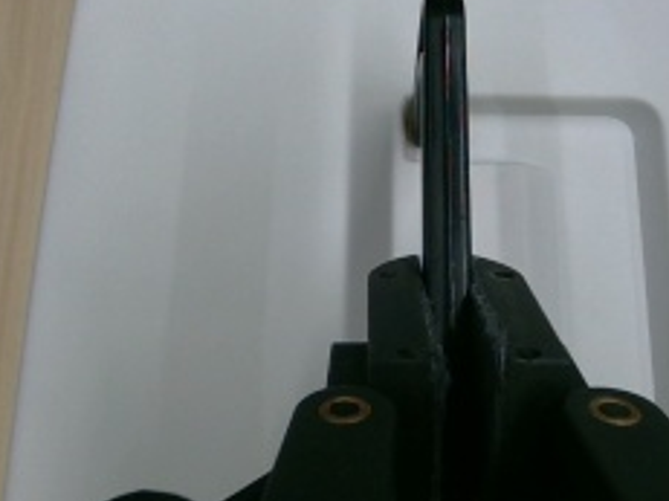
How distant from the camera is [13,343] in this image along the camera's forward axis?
0.344 meters

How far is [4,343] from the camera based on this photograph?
34.4 cm

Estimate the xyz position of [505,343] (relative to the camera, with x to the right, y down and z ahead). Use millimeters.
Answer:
(22, 12, 80)

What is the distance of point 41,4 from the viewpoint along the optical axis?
403 millimetres

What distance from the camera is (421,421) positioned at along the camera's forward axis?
7.7 centimetres

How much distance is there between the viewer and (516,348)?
78 millimetres

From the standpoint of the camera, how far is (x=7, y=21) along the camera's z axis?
15.82 inches

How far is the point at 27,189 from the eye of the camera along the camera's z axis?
36.9cm

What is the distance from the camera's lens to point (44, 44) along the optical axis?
39.4cm

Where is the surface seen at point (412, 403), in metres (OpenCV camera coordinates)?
(0.010, 0.019, 0.077)

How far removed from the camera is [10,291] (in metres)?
0.353
